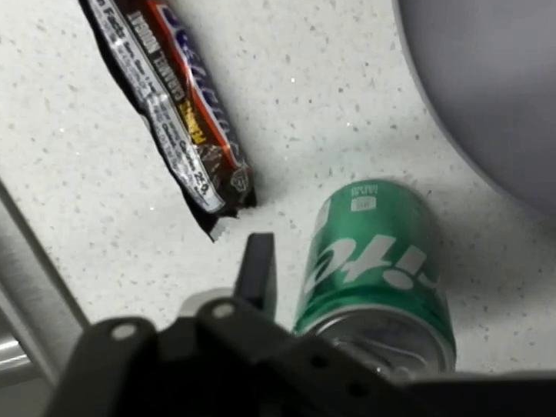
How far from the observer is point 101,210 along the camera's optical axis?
29.3 centimetres

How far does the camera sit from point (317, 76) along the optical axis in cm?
24.8

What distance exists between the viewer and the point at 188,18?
9.63 inches

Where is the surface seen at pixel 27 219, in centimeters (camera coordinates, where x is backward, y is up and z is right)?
(-30.1, -0.5, -12.9)

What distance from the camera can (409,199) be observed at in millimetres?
249

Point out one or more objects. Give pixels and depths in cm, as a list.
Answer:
- green can (374, 258): 19.4 cm

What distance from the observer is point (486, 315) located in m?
0.289

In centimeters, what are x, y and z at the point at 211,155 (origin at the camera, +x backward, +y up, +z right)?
(-24.5, 2.3, -2.8)

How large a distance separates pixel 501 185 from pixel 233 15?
0.453ft

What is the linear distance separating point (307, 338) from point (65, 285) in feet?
0.820

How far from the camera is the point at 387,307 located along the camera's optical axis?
172 millimetres

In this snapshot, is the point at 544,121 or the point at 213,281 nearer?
the point at 544,121

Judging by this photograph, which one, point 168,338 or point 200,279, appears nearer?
point 168,338

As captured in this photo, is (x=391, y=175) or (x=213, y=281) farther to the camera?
(x=213, y=281)

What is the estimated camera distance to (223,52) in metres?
0.249

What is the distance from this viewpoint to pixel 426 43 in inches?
8.80

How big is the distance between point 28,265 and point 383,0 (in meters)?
0.229

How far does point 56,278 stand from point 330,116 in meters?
0.174
